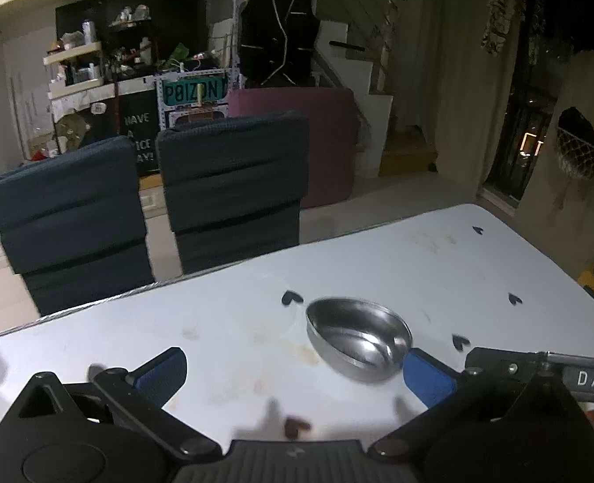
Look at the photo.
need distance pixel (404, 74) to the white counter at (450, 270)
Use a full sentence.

In the real scene, pixel (404, 74) and the white counter at (450, 270) are separated by 2.30 meters, point to point.

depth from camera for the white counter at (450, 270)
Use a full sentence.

Relative to the camera, the white counter at (450, 270) sits at a depth of 0.46 meters.

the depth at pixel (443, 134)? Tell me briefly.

The distance between the lens and pixel (443, 134) is 2.62 meters.

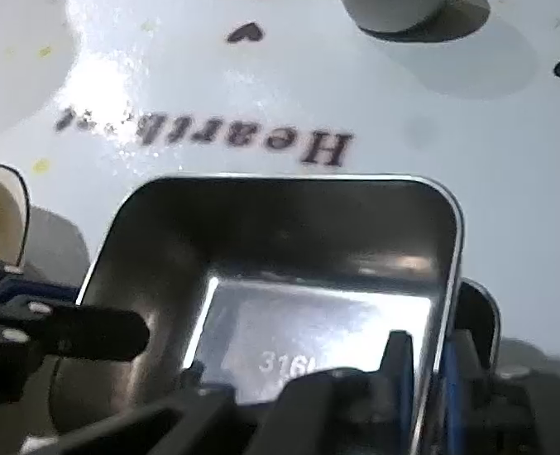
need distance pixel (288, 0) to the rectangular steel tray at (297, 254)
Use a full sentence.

In the real scene, pixel (288, 0) and the rectangular steel tray at (297, 254) are separated by 0.31 meters, point to point.

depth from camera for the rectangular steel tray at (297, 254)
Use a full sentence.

Relative to the camera, the rectangular steel tray at (297, 254) sits at a depth of 0.19 meters.

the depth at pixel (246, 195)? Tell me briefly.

The distance between the lens and pixel (246, 195) is 0.19 meters.

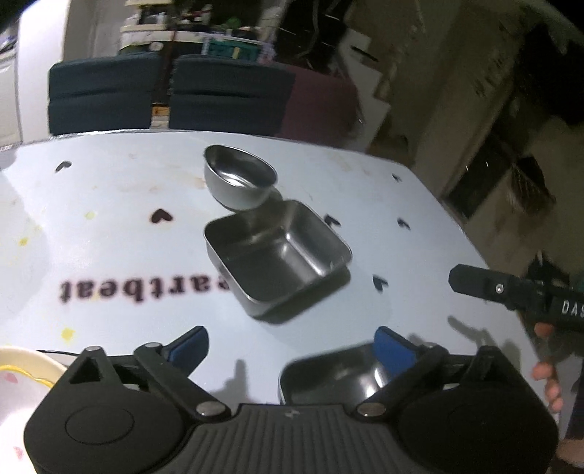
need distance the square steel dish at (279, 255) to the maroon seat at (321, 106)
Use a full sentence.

In the real scene, the square steel dish at (279, 255) and the maroon seat at (321, 106) are separated by 1.75 meters, point to point.

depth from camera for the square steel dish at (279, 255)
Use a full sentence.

Relative to the camera, the square steel dish at (279, 255) sits at a depth of 0.29 meters.

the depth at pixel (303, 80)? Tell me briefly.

The distance between the lens and pixel (303, 80) is 1.45 meters.

